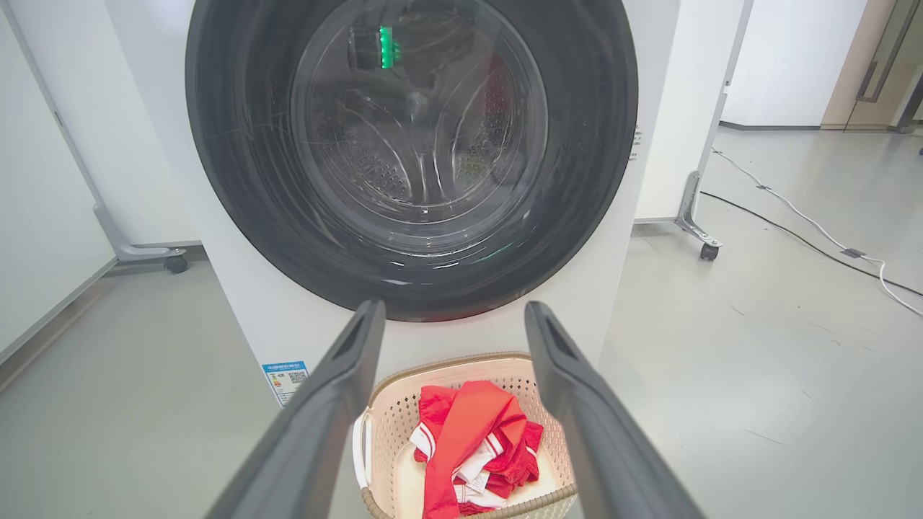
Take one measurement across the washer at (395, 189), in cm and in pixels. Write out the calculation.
Actual size ≈ 56.7 cm
Endpoints: (180, 189), (639, 189)
Size in the image = 639 − 180 = 459 px
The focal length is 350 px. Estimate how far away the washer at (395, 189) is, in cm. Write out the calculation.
Depth = focal length × actual size / size in the image = 350 × 56.7 / 459 = 43.2 cm
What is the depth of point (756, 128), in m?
2.785
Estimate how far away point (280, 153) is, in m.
0.394
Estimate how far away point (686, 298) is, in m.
0.893
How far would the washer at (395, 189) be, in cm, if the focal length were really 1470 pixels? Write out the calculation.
Depth = focal length × actual size / size in the image = 1470 × 56.7 / 459 = 181.6 cm
